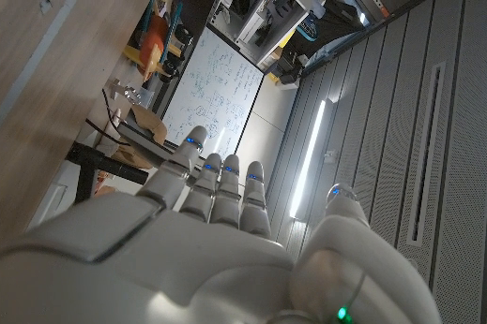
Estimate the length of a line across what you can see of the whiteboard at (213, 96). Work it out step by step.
Actual size: about 72.2 cm
Endpoints: (180, 81), (248, 112)
Size in pixels = sqrt((248 - 180)^2 + (112 - 81)^2) = 75 px
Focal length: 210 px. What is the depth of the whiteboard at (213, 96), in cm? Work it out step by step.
Distance from the camera = focal length * actual size / size in pixels = 210 * 72.2 / 75 = 202.2 cm
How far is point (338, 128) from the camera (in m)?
2.074
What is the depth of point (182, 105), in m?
1.967
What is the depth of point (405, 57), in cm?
172.6
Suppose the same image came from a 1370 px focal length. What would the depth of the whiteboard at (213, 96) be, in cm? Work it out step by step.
Distance from the camera = focal length * actual size / size in pixels = 1370 * 72.2 / 75 = 1318.9 cm
